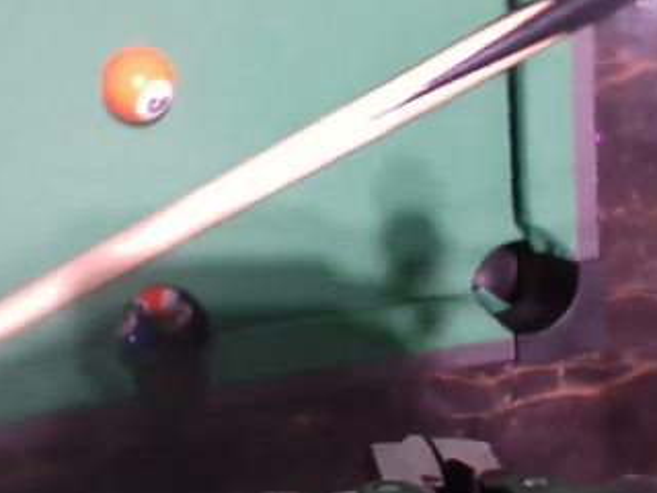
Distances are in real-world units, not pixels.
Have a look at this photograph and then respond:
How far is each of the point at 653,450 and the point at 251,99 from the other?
281 millimetres

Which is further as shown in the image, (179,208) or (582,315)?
(582,315)

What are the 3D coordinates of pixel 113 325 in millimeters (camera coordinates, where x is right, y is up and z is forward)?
(-82, -30, 349)

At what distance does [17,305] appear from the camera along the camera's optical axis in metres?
0.327

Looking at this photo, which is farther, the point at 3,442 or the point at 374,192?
the point at 374,192

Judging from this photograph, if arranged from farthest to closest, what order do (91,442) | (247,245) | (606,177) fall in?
(606,177) → (91,442) → (247,245)

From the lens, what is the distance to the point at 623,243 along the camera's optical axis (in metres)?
0.459

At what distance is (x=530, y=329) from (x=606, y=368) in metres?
0.108

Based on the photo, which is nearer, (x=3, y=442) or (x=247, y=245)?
(x=3, y=442)

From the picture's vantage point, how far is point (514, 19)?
33.8cm

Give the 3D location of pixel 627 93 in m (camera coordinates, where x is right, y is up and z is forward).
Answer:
(0.139, 0.072, 0.448)

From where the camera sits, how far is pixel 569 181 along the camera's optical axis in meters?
0.367

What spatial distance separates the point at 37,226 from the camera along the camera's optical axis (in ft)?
1.099

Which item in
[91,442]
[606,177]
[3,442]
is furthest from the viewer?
[606,177]

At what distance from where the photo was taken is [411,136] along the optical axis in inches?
14.40

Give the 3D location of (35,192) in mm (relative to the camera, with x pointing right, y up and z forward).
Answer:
(-107, 20, 333)

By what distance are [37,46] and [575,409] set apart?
0.304m

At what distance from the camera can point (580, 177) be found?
368 millimetres

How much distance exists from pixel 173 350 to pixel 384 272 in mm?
90

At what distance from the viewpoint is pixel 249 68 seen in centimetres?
34.8

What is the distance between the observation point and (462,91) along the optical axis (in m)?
0.342

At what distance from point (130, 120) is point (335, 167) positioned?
3.25 inches

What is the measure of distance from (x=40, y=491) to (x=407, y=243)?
0.197m
